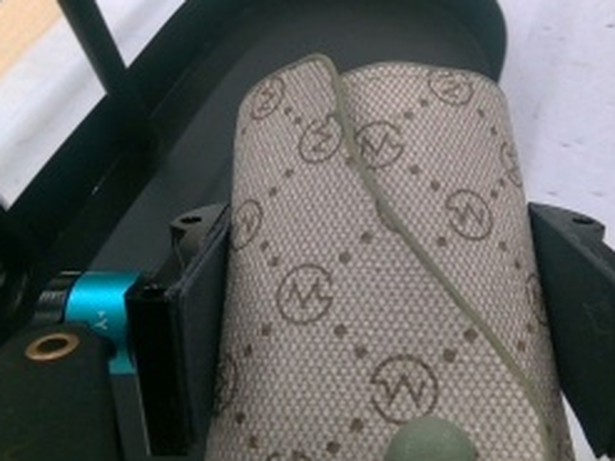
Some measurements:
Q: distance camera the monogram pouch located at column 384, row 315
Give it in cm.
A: Around 7.3 cm.
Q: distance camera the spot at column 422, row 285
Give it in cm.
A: Around 7.5 cm.
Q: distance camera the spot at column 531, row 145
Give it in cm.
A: Around 24.0 cm.
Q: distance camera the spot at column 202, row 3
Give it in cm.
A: Around 26.7 cm.
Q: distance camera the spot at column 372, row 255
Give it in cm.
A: Around 7.8 cm.
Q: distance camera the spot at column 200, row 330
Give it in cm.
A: Around 7.9 cm.
